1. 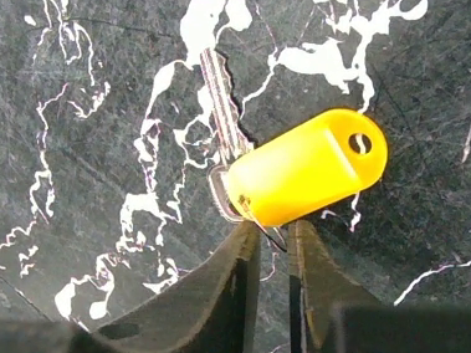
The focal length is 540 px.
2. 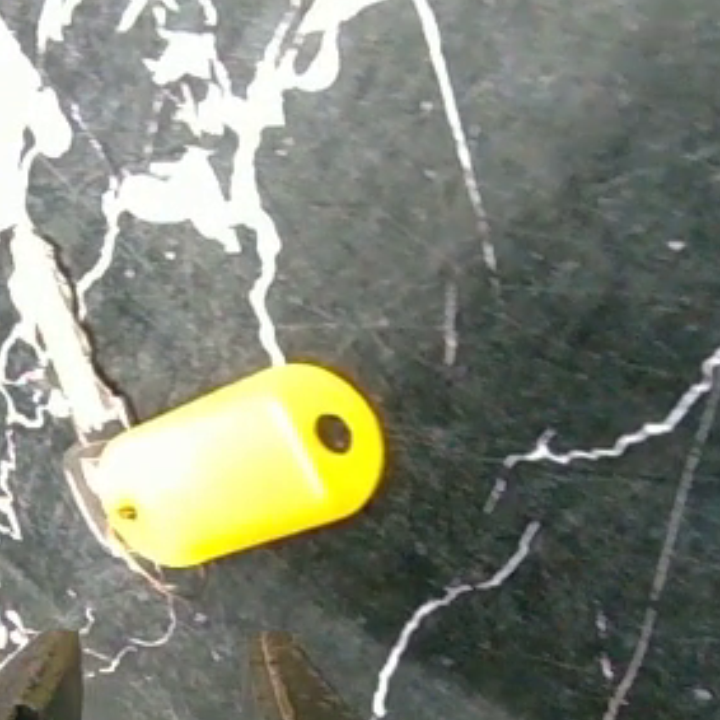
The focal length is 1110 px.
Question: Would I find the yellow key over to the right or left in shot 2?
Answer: left

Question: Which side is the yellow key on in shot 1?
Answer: right

